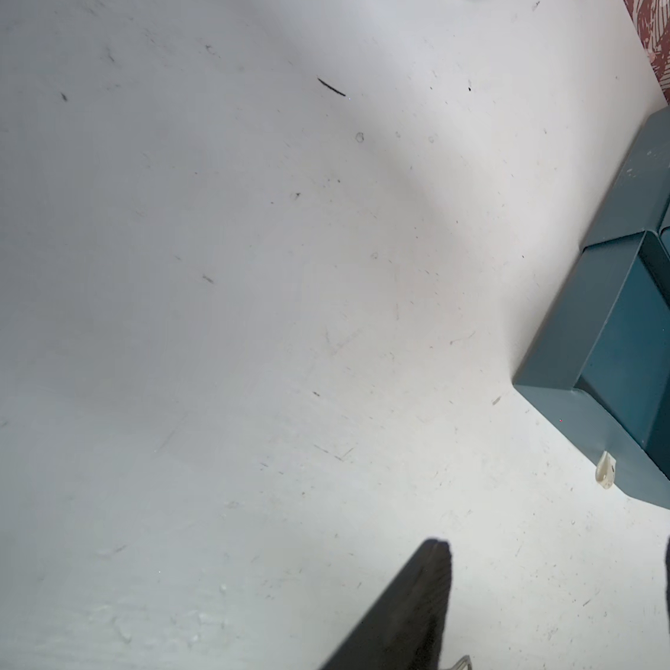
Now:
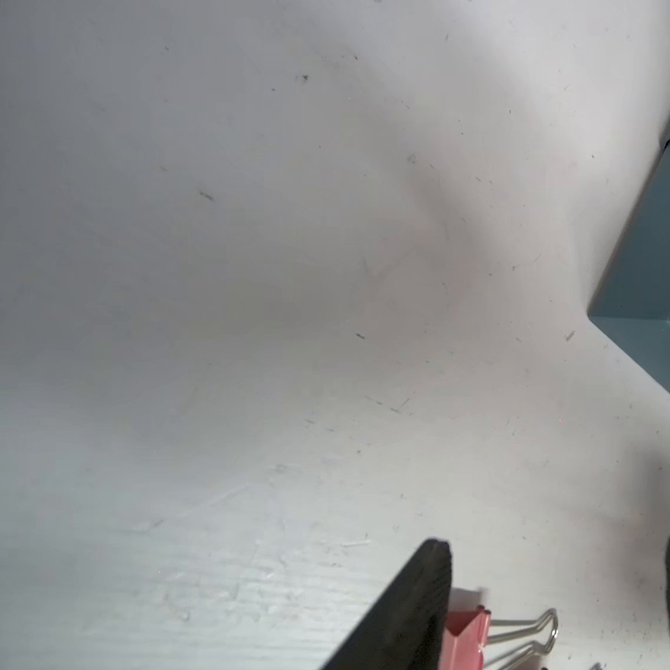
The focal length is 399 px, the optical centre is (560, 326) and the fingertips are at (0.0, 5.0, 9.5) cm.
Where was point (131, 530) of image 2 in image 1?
[96, 553]
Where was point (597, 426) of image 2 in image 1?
[516, 481]
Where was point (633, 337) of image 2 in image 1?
[549, 404]
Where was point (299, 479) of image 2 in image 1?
[248, 515]
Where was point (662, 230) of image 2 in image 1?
[574, 318]
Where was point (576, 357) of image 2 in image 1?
[501, 419]
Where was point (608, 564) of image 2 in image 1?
[522, 612]
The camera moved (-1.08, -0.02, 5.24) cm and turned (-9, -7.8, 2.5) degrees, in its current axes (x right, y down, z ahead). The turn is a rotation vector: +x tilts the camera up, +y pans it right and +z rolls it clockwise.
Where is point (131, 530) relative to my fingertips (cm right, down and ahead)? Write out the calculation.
Match in image 1: (96, 553)
Lens distortion: small
Without the rotation = (96, 553) rotated by (9, 7.8, -2.5) degrees = (238, 469)
Parallax in x = 238 - 131 = 107 px
Pixels from centre = 238 - 560 = -322 px
Depth = (focal length * move right - pixels from centre * move ahead) / parallax = (399 * (-1.08) - (-322) * 5.24) / 107 = (-430.92 - (-1687.28)) / 107 = 1256.36 / 107 = 11.7 cm
Right of the camera: about -12.6 cm
Down from the camera: about 5.7 cm
From the fingertips = (right, down, depth) - fingertips = (-12.6, 5.7, 11.7) - (0.0, 5.0, 9.5) = (-12.6, 0.7, 2.2) cm
Would the fingertips close on that exact spot? no
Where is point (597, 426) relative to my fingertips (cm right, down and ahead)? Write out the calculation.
Match in image 1: (516, 481)
Lens distortion: small
Without the rotation = (516, 481) rotated by (9, 7.8, -2.5) degrees = (576, 412)
Parallax in x = 576 - 597 = -21 px
Pixels from centre = 576 - 560 = 16 px
Depth = (focal length * move right - pixels from centre * move ahead) / parallax = (399 * (-1.08) - 16 * 5.24) / (-21) = (-430.92 - 83.84) / (-21) = -514.76 / (-21) = 24.5 cm
Right of the camera: about 2.3 cm
Down from the camera: about 5.7 cm
From the fingertips = (right, down, depth) - fingertips = (2.3, 5.7, 24.5) - (0.0, 5.0, 9.5) = (2.3, 0.7, 15.0) cm
Would the fingertips close on that exact spot? no
